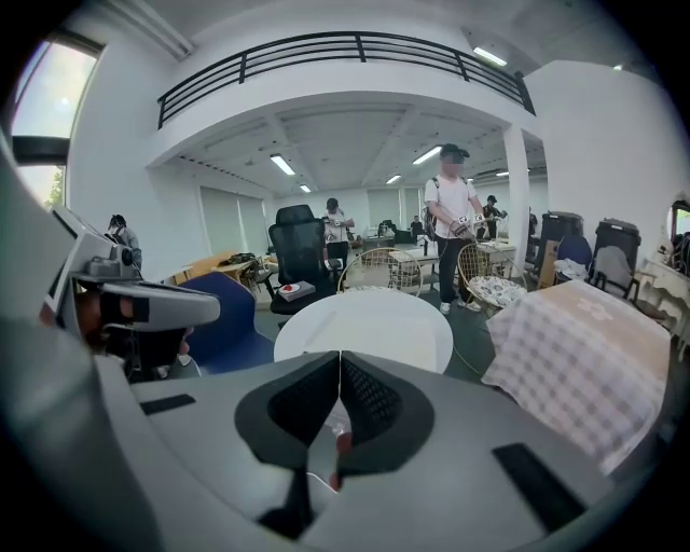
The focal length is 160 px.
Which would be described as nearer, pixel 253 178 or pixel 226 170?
pixel 226 170

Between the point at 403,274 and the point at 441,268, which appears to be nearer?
the point at 441,268

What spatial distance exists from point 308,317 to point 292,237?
1072 millimetres

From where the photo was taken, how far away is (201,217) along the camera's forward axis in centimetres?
252.3

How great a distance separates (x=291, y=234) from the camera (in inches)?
56.04

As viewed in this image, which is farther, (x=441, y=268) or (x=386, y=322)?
(x=441, y=268)

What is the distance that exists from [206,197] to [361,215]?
14.394 feet

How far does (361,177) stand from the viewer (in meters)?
4.713

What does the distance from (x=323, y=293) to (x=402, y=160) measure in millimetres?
4522

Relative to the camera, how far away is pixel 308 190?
497.4 cm

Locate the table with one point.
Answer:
[369, 317]

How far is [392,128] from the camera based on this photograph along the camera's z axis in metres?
2.262

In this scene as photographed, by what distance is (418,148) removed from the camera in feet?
9.903

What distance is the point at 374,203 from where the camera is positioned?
5.118m

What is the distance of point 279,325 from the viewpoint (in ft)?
4.793

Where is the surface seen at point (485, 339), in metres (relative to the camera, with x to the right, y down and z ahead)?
(1.192, 0.544, 1.058)

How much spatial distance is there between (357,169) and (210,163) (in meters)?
3.913

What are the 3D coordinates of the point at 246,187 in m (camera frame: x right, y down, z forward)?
(-2.935, -2.638, 4.145)
